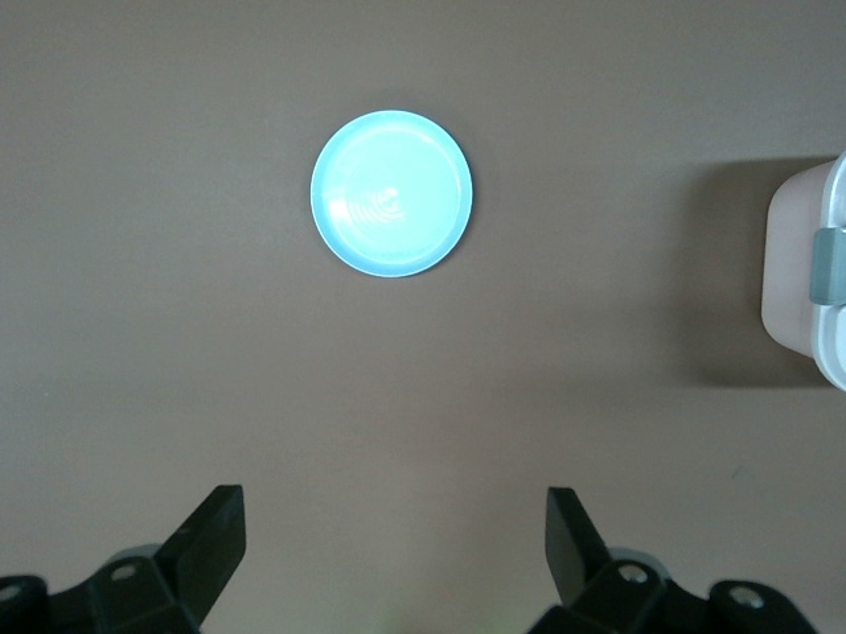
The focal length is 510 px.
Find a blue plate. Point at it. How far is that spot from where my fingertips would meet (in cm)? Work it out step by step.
Where the fingertips would meet: pixel (395, 516), depth ≈ 16.4 cm
Blue plate: pixel (393, 194), depth ≈ 58.9 cm
Ahead = object depth - fingertip depth = 58.9 - 16.4 = 42.5 cm
Right of the fingertips ≈ -2.9 cm
Down from the fingertips ≈ -20.9 cm
Total distance = sqrt(ahead^2 + right^2 + down^2) = sqrt(42.5^2 + (-2.9)^2 + (-20.9)^2) = 47.4 cm
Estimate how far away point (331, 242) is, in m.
0.594
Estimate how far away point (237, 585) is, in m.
0.686
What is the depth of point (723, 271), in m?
0.579
